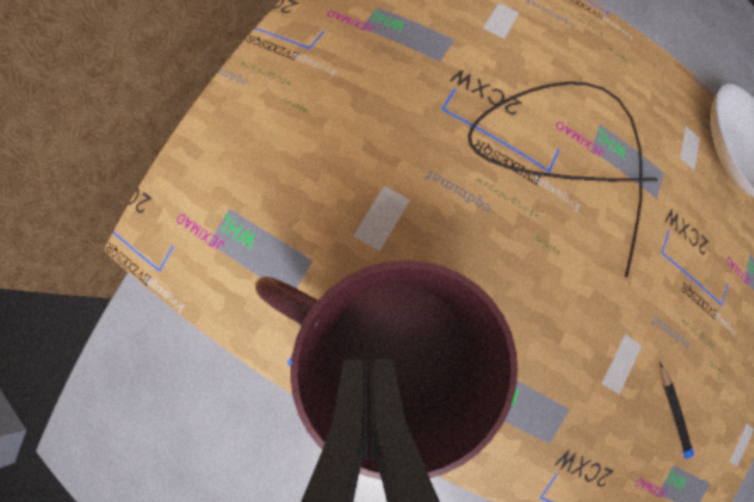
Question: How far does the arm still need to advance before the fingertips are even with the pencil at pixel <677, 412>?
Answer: 0.043 m

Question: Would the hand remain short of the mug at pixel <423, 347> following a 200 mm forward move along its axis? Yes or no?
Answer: no

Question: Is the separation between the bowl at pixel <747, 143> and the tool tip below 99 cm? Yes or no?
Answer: yes

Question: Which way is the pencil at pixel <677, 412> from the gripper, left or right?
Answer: right

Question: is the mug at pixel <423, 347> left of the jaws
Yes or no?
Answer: no

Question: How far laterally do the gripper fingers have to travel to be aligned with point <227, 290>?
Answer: 0.093 m left

